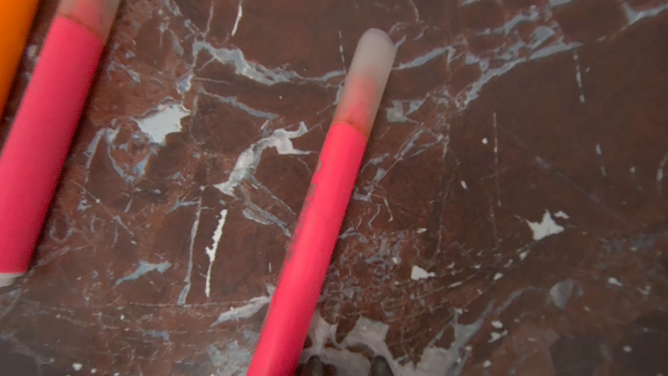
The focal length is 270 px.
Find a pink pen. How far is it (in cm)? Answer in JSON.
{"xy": [317, 232], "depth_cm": 9.3}
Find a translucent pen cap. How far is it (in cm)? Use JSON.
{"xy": [367, 74], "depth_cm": 9.8}
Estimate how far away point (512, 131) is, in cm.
10.6
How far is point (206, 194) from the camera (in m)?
0.108
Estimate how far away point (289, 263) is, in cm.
9.3
